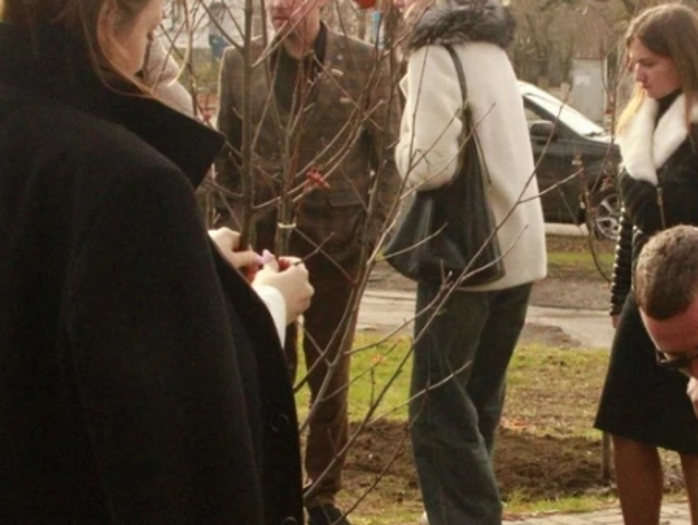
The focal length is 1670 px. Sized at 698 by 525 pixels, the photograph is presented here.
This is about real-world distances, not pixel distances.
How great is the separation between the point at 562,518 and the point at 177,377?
4.49m

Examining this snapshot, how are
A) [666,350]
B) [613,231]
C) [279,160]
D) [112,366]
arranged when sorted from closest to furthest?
[112,366] < [666,350] < [279,160] < [613,231]

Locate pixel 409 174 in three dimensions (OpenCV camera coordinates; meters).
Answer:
(0.17, -0.24, 4.62)

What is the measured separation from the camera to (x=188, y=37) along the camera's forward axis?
3.81 meters

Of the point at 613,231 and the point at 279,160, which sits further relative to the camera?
the point at 613,231

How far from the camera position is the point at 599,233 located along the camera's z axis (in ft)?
45.4

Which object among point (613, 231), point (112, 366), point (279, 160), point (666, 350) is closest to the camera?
point (112, 366)

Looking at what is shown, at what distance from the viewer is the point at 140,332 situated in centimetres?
218

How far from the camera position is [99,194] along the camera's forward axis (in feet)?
7.18

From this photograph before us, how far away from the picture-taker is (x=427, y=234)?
530cm

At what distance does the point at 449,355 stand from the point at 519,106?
853 millimetres

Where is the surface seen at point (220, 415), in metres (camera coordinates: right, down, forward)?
(-0.17, 0.20, 2.22)

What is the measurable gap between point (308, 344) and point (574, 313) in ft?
25.1

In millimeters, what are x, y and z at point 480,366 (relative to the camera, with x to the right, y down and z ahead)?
(446, 351, 5627)

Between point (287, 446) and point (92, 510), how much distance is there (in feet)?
1.01

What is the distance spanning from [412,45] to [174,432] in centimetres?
311

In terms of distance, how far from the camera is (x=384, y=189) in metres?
5.75

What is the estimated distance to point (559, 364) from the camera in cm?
1036

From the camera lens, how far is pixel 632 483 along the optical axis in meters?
5.16

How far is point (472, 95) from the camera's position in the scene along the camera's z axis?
5264 mm

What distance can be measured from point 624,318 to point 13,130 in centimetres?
296

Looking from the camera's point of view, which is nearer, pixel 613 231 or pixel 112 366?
pixel 112 366

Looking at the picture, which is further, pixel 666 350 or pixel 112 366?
pixel 666 350
